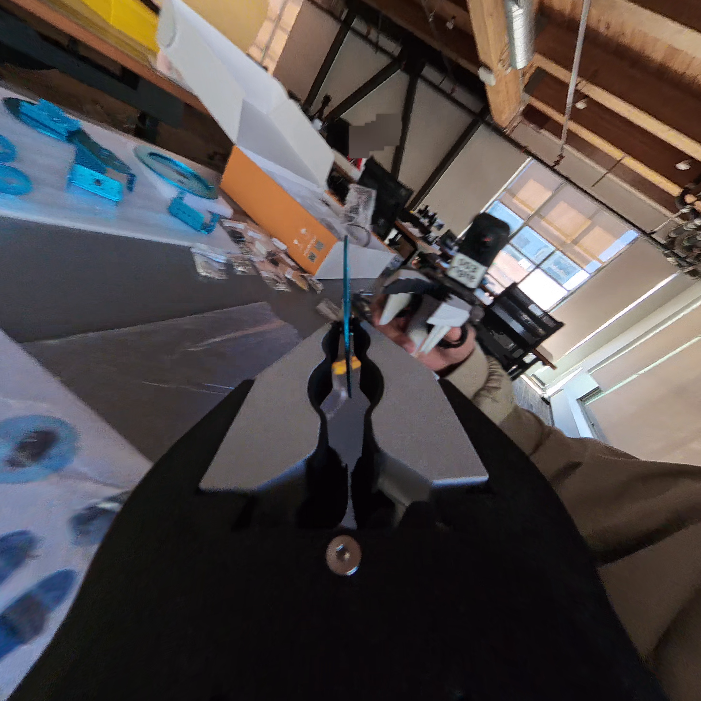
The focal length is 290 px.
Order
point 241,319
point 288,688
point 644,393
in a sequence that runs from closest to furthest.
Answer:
point 288,688 → point 241,319 → point 644,393

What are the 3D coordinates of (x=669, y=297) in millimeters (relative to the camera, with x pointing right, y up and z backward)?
(5107, 845, -4710)

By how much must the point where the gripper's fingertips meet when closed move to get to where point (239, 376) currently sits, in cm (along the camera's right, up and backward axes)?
(-10.7, -4.0, -13.2)

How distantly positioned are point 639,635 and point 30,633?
15.79 inches

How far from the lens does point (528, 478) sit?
66 mm

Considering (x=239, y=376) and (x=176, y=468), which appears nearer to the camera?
(x=176, y=468)

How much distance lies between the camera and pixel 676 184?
3873 millimetres

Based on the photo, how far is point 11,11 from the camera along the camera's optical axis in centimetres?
79.5

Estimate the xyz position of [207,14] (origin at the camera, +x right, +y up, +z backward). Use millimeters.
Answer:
(-462, 1087, -951)

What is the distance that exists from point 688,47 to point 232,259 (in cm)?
433.8

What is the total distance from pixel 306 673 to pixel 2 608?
174 mm

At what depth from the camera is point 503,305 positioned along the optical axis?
2152 mm

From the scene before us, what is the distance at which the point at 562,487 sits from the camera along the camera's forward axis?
35.6 centimetres

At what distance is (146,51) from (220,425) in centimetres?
161.3

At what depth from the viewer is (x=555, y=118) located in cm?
461.9

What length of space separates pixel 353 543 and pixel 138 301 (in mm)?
307

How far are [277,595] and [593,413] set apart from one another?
4.71m

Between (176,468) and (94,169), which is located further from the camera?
(94,169)

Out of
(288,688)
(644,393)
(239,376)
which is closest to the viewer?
(288,688)

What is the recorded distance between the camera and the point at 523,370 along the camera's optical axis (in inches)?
94.56

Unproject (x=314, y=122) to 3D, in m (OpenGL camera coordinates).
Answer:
(-0.586, 3.676, -4.742)

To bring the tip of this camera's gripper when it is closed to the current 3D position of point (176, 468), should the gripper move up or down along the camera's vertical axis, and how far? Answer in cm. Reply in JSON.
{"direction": "down", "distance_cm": 4.1}

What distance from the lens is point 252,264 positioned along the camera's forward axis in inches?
17.78

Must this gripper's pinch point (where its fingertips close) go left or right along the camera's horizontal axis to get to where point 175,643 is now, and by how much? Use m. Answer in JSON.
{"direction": "left", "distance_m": 0.024}

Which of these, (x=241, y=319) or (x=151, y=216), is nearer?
(x=241, y=319)

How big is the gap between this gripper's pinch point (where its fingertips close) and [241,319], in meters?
0.23

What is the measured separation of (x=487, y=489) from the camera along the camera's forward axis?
64mm
